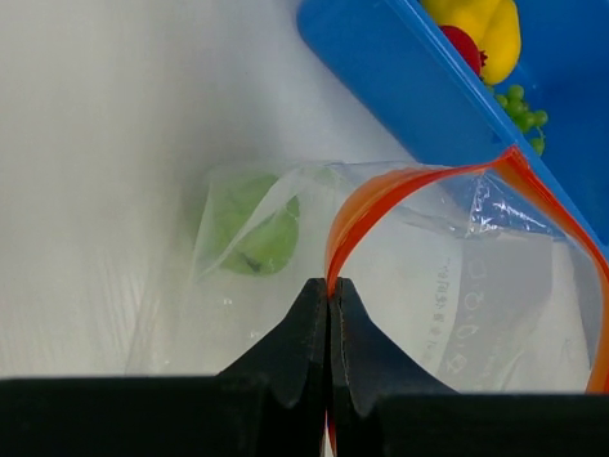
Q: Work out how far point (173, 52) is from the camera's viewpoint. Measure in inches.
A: 14.1
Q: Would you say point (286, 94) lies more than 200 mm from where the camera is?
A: Yep.
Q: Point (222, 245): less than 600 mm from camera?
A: Yep.
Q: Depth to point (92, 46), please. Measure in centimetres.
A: 32.4
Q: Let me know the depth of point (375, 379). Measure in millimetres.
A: 78
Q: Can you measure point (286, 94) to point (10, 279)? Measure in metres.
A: 0.240
